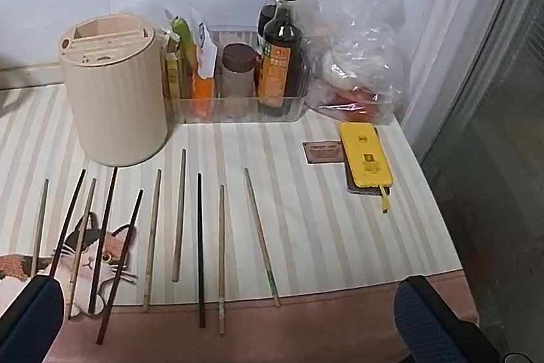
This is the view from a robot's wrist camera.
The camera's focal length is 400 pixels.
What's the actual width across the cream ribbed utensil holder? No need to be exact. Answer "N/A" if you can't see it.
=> About 5 inches
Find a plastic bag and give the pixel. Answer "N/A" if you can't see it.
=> (x=360, y=50)
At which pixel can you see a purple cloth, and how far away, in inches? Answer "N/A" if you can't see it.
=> N/A
